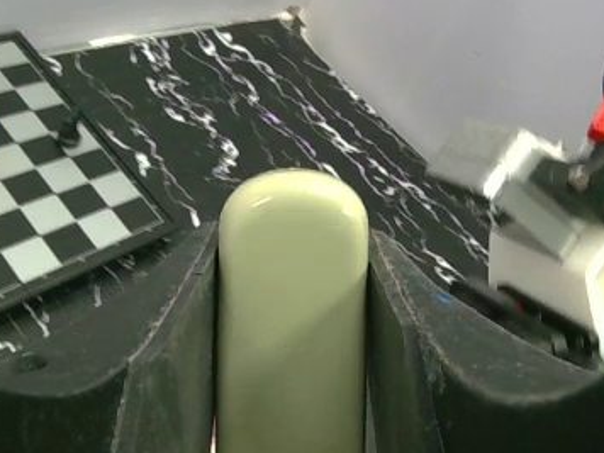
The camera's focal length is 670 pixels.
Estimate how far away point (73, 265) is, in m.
0.565
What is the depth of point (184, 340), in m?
0.092
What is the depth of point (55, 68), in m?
0.756
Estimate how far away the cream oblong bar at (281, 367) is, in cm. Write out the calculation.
Physical span ≈ 2.7 cm
Edges: (218, 366), (364, 369)
Span in pixels = √((364 − 218)² + (369 − 366)²) = 146 px
Depth = focal length × physical span / span in pixels = 670 × 2.7 / 146 = 12.4 cm
